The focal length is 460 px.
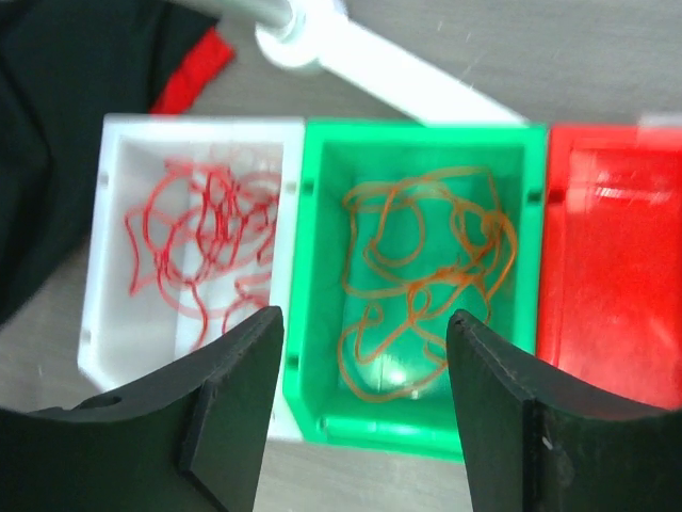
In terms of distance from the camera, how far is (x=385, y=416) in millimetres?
266

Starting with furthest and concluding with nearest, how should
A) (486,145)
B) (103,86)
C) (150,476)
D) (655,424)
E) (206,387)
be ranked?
(103,86) → (486,145) → (206,387) → (150,476) → (655,424)

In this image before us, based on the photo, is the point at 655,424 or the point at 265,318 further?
the point at 265,318

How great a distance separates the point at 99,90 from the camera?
0.331m

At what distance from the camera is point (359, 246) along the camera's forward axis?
0.307m

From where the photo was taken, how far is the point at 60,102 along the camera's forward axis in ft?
1.095

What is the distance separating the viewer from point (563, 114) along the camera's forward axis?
28.6cm

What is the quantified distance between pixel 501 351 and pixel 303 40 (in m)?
0.261

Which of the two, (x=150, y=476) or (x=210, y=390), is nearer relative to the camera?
(x=150, y=476)

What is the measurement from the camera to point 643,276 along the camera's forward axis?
267 mm

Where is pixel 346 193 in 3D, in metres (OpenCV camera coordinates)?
(0.004, -0.038, 0.286)

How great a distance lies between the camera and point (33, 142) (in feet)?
1.081

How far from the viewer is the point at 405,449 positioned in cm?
25.6

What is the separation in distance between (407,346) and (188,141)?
180 mm

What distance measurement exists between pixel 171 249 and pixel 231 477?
0.247 metres

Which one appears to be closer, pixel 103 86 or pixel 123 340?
pixel 123 340

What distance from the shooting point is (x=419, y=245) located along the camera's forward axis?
0.298m

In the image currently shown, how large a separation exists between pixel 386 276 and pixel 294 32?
16.6 centimetres

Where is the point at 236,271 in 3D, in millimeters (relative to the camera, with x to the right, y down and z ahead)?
(-72, 11, 323)

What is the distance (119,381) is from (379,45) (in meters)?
0.264

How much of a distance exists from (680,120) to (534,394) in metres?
0.284

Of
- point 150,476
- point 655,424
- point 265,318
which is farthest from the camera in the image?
point 265,318

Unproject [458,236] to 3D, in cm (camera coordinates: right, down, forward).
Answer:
(7.6, -1.3, 29.2)
